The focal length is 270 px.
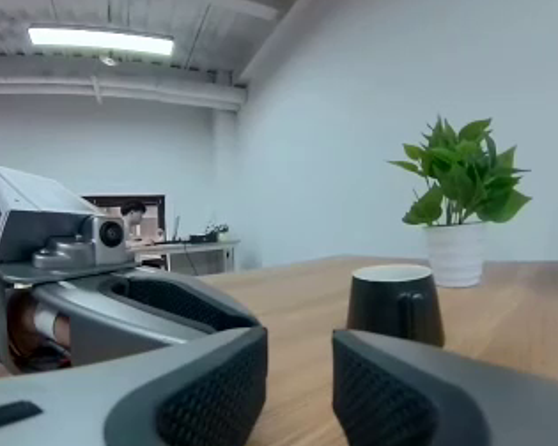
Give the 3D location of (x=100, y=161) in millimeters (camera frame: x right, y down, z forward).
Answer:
(-2002, -648, 2642)

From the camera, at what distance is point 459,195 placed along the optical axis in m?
0.361

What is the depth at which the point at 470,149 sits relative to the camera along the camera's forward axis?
1.011ft

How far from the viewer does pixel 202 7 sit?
2.002 meters

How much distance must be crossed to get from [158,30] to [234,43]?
0.818m

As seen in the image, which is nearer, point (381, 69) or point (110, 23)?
point (381, 69)

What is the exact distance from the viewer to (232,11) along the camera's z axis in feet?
6.825

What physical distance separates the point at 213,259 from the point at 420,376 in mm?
2958

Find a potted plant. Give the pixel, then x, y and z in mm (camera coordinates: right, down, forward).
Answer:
[457,193], at (274, -41, 360)

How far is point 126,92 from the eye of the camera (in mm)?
2434

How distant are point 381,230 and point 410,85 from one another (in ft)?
2.441

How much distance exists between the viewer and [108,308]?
0.338ft

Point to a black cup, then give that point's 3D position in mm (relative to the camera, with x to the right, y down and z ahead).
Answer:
(394, 303), at (85, 61, 187)

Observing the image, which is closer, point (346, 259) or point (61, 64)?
point (346, 259)

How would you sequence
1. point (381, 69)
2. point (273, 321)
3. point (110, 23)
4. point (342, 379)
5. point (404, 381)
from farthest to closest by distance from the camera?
1. point (110, 23)
2. point (381, 69)
3. point (273, 321)
4. point (342, 379)
5. point (404, 381)

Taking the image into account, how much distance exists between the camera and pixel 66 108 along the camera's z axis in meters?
2.427

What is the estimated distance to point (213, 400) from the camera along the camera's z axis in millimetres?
75

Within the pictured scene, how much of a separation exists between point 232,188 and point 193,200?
1.638 ft

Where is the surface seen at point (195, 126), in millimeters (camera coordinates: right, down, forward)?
(-1031, -1170, 3082)
